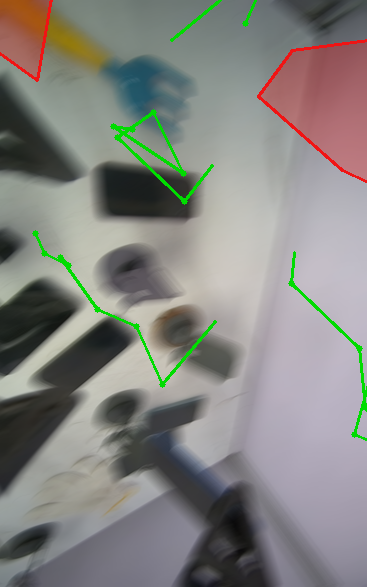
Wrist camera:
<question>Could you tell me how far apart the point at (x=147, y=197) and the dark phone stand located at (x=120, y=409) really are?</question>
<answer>About 409 mm</answer>
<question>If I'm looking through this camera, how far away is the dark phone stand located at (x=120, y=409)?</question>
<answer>About 424 mm</answer>
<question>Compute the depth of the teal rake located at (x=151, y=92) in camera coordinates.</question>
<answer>About 268 mm</answer>
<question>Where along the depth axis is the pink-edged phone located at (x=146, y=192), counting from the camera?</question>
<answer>About 316 mm</answer>
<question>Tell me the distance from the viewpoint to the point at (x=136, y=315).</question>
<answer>About 382 mm</answer>
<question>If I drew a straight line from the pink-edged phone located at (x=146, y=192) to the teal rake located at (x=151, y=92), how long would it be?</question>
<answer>About 119 mm</answer>
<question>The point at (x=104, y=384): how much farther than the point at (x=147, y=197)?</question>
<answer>About 77 mm</answer>
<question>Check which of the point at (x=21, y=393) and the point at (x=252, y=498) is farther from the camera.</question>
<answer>The point at (x=252, y=498)</answer>
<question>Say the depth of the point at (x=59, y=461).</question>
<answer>About 402 mm</answer>
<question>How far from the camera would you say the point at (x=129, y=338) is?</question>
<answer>About 381 mm</answer>
